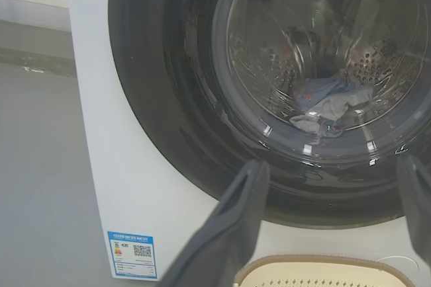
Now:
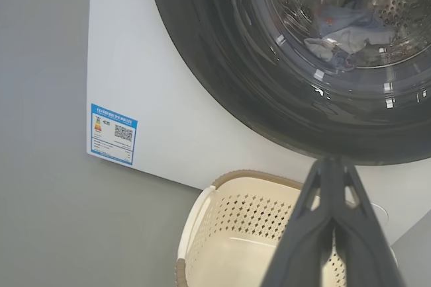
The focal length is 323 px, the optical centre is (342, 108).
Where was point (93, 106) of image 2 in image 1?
[109, 233]
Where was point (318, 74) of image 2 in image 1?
[307, 149]
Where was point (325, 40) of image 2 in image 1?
[308, 114]
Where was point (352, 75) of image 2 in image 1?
[338, 141]
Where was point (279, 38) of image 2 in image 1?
[265, 130]
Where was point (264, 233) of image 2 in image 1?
out of view
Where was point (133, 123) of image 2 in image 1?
[149, 239]
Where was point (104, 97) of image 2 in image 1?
[115, 221]
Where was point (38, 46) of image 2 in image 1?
[49, 181]
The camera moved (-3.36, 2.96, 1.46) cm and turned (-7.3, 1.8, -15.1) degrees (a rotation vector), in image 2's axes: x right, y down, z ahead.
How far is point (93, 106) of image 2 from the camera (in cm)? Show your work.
Match in image 1: (109, 233)
Lens distortion: too large to triangulate
Estimated depth ~ 45.6 cm
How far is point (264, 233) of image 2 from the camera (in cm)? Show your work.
Match in image 1: out of view, so can't triangulate
Estimated depth ~ 55.1 cm
